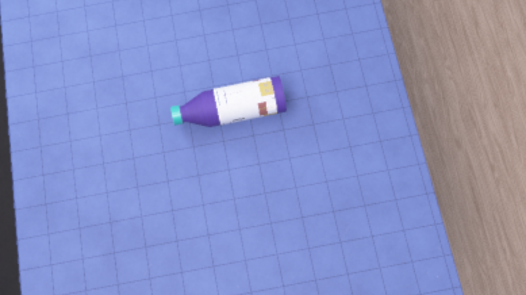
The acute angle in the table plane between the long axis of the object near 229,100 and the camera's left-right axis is 12°.
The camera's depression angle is 70°.
